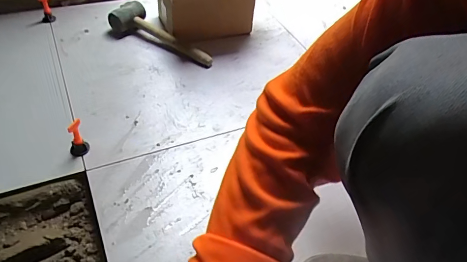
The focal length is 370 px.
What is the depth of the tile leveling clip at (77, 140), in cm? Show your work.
Opposite edges: (70, 124), (82, 156)
True size ≈ 6.0 cm
Apparent size = √((82 − 70)² + (156 − 124)²) = 34 px
Distance = focal length × true size ÷ apparent size = 370 × 6.0 ÷ 34 = 65.3 cm
